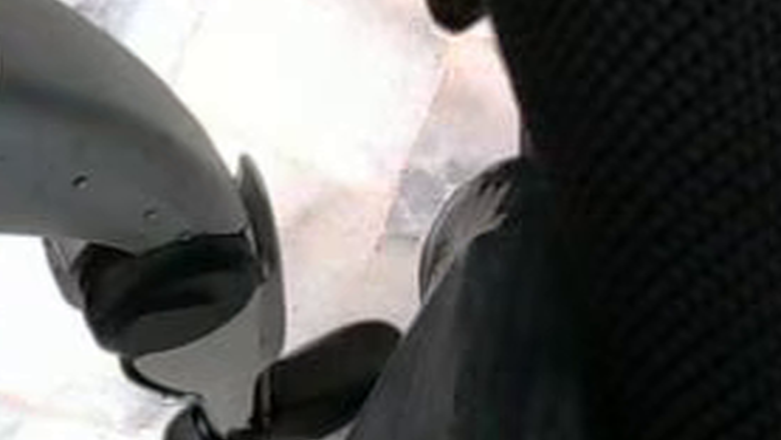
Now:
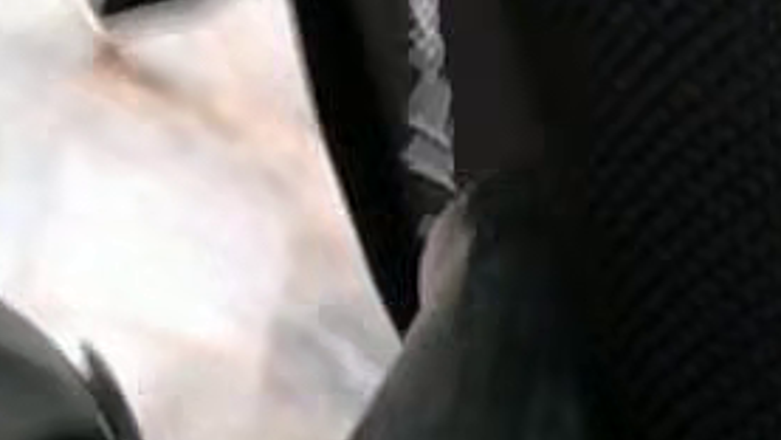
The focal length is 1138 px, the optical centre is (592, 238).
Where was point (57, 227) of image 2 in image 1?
[210, 38]
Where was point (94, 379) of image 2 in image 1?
[248, 189]
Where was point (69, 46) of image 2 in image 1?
out of view
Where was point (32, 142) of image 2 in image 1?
out of view
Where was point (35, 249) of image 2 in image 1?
[186, 57]
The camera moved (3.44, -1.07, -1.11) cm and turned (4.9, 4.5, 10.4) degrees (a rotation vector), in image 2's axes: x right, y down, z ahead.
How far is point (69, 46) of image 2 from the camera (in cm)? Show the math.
In image 1: out of view, so can't triangulate
Depth ≈ 107.0 cm
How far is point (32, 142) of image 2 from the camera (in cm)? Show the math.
In image 1: out of view, so can't triangulate
Depth ≈ 102.1 cm
